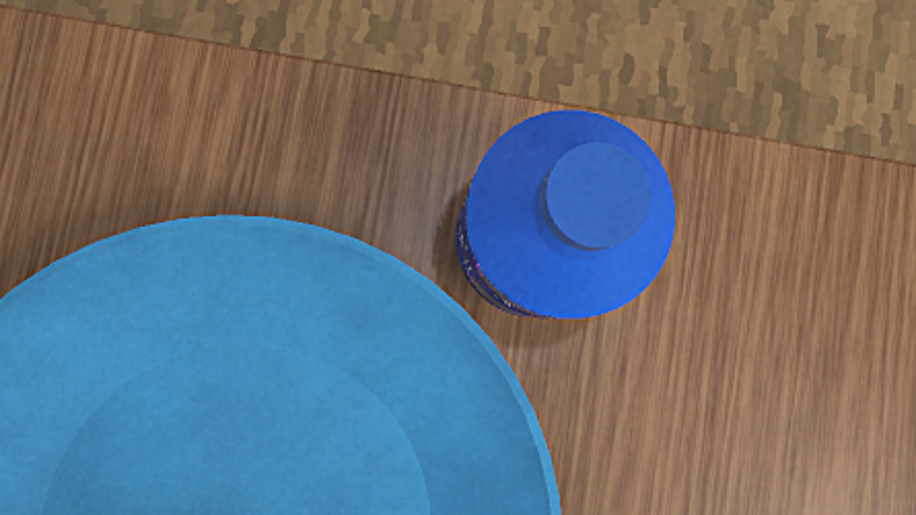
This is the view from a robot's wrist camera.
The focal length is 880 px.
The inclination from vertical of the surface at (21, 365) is 58°.
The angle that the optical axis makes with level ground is 86°.
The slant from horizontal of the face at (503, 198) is 52°.
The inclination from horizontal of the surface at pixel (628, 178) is 0°.
